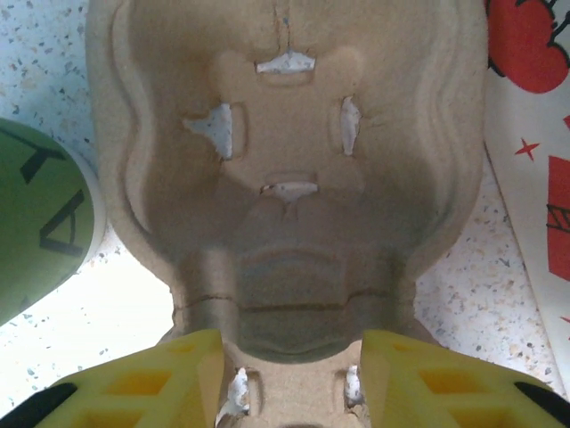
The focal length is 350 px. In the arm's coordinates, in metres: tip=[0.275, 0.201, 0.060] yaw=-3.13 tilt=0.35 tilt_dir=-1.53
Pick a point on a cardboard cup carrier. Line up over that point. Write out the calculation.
Cardboard cup carrier: at (289, 178)
Going straight down, the gripper lands at: (291, 337)
Error right in the picture ≈ 0.000 m
Error up in the picture ≈ 0.045 m
Picture right, in the arm's axes = (cos(yaw), sin(yaw)) = (cos(-3.13), sin(-3.13)) = (-1.000, -0.012)
Picture up, in the arm's axes = (-sin(yaw), cos(yaw)) = (0.012, -1.000)
Move = error right × picture right + error up × picture up = 0.000 × (-1.000, -0.012) + 0.045 × (0.012, -1.000) = (0.001, -0.045) m
New position = tip + move = (0.275, 0.201) + (0.001, -0.045) = (0.276, 0.156) m
Distance to move = √(0.001² + (-0.045)²) = 0.045 m
Lined up already (within 0.02 m)? 0.045 ≥ 0.02, so no
